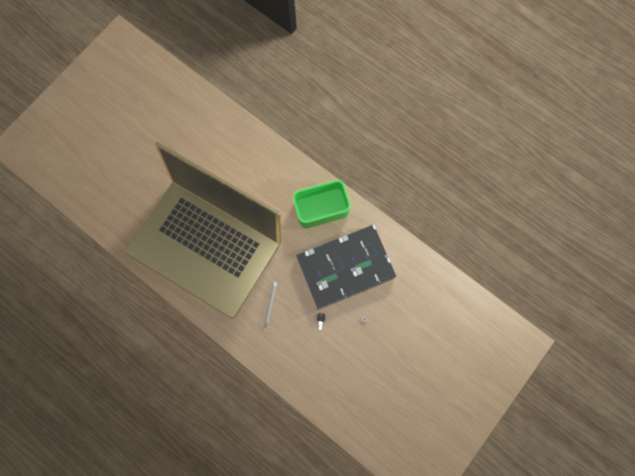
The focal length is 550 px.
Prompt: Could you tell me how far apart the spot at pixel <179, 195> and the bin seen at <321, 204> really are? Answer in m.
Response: That's roughly 0.4 m.

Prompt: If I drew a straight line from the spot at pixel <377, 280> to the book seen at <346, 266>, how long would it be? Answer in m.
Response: 0.1 m or so.

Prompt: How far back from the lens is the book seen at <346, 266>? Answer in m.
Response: The depth is 1.5 m.

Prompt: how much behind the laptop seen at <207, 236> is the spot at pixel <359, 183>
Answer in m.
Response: Depth difference is 0.9 m.

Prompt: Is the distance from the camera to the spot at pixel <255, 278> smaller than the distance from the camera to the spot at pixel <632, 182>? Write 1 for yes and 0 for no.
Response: 1

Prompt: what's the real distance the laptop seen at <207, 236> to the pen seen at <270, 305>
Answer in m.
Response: I get 0.3 m.

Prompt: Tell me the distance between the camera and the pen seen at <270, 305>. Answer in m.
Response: The depth is 1.5 m.

